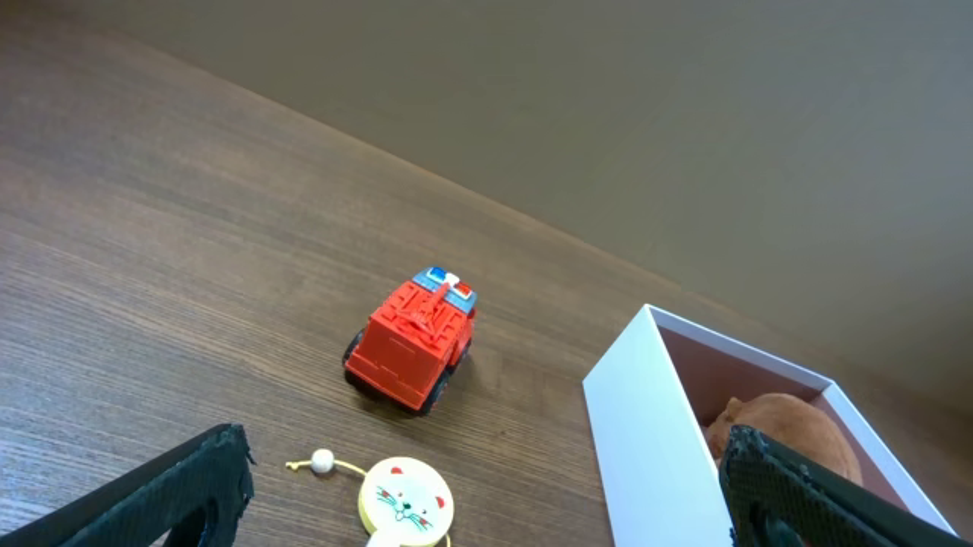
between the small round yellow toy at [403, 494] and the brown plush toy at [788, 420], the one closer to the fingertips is the small round yellow toy.
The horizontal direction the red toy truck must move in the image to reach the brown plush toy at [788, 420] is right.
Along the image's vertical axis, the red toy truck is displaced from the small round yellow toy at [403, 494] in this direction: up.
